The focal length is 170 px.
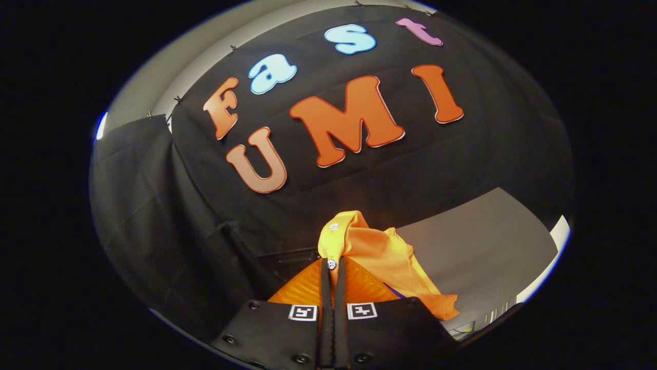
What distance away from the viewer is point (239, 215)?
750 millimetres

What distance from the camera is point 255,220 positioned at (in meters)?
0.758

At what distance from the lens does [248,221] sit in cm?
75.7

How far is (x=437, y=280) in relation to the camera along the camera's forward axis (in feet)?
0.672

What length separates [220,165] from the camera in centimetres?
67.5
